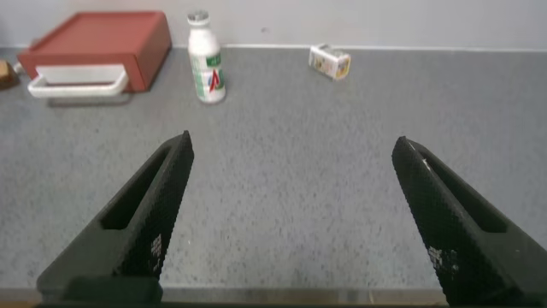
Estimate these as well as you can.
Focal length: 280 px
Prompt: How long is the handle at 63,74 please?
A. 6 in
B. 3 in
Response: A

